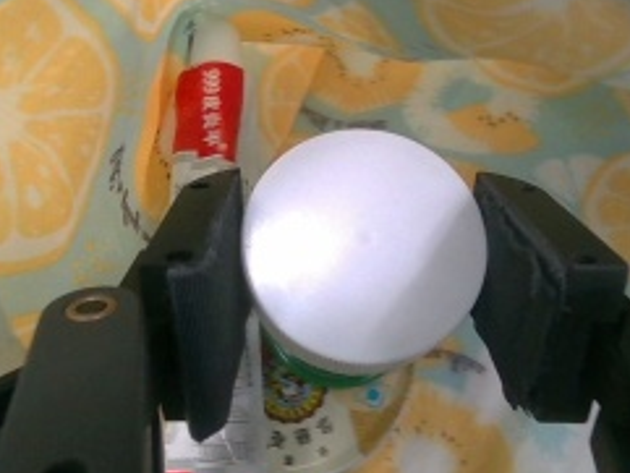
- the round white lid_width: 43 millimeters
- measured depth of the round white lid: 98 millimeters
